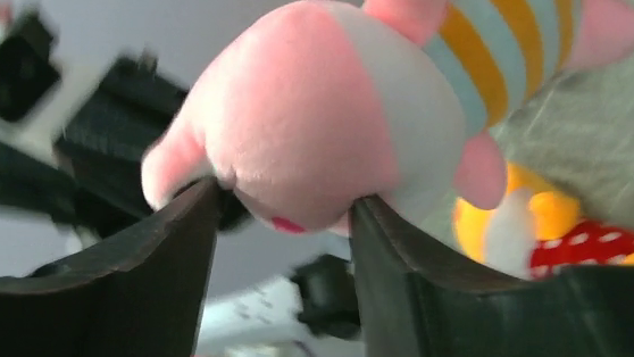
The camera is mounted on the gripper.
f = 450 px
Query: To put the yellow toy at (x=537, y=232) where the pink toy at (x=339, y=102) is, should it go right or left in the photo?
Result: left
Query: Going by the picture alone, is the yellow toy at (x=537, y=232) up or down from the pink toy at (x=339, y=102)? One word.
Result: down
Query: When the pink toy at (x=339, y=102) is moved over to the yellow toy at (x=537, y=232), does it end up farther from the camera or closer to it?
Result: farther
